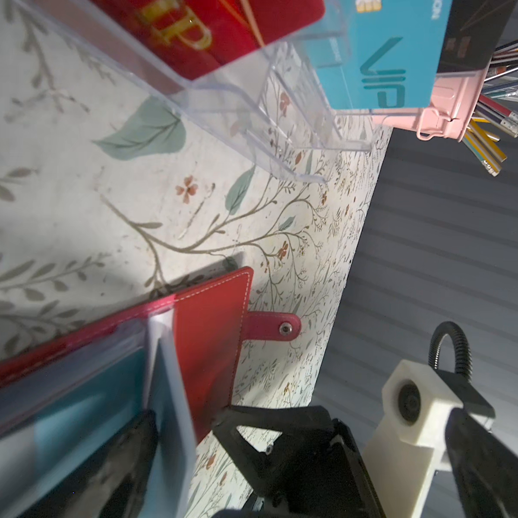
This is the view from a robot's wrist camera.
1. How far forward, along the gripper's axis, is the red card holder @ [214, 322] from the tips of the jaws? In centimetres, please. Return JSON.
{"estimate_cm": 6.6}
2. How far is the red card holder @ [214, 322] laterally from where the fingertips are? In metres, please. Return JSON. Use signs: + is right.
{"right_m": -0.045}
